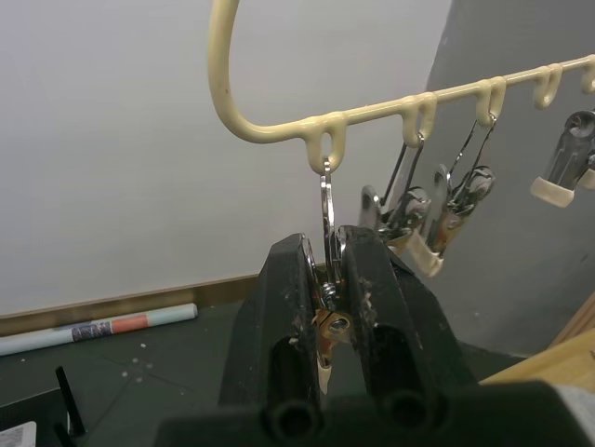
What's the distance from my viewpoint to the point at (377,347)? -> It's roughly 2.5 inches from the lens.
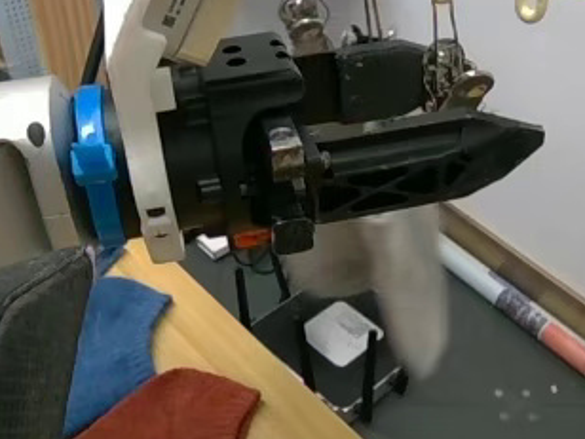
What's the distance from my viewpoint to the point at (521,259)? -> It's roughly 50.0 inches from the lens.
